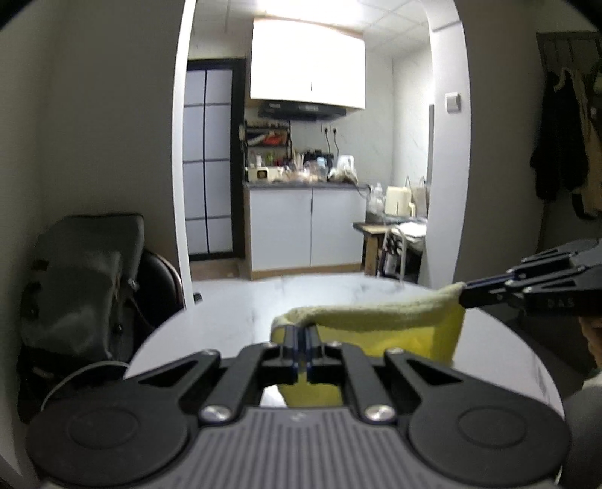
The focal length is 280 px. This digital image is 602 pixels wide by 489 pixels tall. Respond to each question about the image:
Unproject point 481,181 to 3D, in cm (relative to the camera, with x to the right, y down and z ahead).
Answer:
(81.9, -38.2, 101.1)

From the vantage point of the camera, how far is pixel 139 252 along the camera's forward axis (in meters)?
0.615

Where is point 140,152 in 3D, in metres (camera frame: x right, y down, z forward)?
(-0.449, -0.322, 0.648)

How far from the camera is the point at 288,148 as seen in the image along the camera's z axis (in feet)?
7.524

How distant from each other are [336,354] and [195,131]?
256.3 centimetres

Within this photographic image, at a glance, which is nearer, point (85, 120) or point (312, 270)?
point (85, 120)

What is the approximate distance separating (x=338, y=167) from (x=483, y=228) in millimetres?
1407

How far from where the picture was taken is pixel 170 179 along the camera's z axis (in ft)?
2.315

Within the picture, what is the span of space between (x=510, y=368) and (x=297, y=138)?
8.089 ft

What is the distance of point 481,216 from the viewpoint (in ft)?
3.512

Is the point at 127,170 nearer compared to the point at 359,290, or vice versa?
the point at 359,290

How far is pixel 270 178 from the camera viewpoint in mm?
2014

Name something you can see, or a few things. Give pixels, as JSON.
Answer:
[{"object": "towel", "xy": [379, 319]}]

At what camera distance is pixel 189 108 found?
2.050 metres

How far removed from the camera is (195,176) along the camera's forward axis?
7.488 ft

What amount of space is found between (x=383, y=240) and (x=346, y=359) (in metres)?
1.664

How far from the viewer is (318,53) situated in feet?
5.810

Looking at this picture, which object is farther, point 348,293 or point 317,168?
point 317,168
